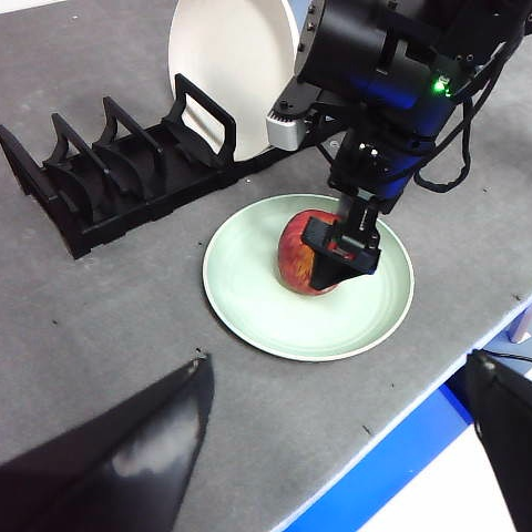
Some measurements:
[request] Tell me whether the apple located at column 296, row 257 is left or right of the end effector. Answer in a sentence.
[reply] To line up with the apple located at column 296, row 257, the gripper must shift left.
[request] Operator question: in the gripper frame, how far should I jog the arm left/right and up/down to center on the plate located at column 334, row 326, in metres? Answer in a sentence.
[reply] The in-plane displacement from the gripper axis to the plate located at column 334, row 326 amounts to 0.006 metres to the left and 0.143 metres down.
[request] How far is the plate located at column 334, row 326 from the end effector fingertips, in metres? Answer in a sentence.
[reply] Right now, the plate located at column 334, row 326 is 0.334 metres from the gripper tips.
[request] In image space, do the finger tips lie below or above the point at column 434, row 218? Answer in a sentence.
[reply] In the picture, the finger tips are below the point at column 434, row 218.
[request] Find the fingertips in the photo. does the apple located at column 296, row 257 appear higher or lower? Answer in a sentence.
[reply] In the photo, the apple located at column 296, row 257 appears higher than the fingertips.
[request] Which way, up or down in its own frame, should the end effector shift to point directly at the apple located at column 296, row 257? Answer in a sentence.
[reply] To aim directly at the apple located at column 296, row 257, the end effector must shift, in its own frame, down.
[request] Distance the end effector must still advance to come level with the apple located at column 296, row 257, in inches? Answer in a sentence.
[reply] The axial distance from the jaws to the apple located at column 296, row 257 is 11.9 inches.
